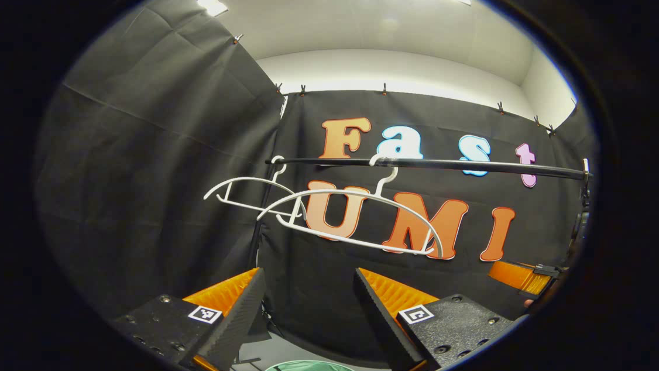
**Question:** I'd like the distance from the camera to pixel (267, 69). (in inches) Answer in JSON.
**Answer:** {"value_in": 83.9}

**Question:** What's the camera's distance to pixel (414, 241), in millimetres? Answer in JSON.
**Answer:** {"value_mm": 714}

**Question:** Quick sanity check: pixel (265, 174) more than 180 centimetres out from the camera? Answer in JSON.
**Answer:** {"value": false}

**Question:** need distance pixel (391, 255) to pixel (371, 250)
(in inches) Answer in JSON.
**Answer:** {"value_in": 3.9}

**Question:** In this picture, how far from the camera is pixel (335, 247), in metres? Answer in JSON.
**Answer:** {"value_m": 0.866}

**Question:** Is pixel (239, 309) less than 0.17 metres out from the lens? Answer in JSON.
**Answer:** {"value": true}

